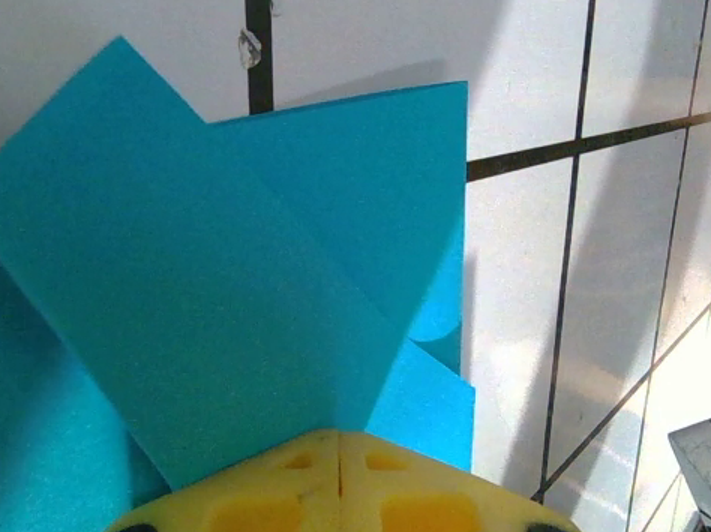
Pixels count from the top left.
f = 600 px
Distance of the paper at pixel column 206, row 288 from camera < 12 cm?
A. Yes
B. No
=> A
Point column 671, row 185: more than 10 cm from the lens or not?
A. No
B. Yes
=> B
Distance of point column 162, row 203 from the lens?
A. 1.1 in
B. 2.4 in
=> B
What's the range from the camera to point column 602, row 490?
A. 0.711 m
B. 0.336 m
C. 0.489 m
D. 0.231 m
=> D
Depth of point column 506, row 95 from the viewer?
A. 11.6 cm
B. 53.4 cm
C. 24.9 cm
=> A
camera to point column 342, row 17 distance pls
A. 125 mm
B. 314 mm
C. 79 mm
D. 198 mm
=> C
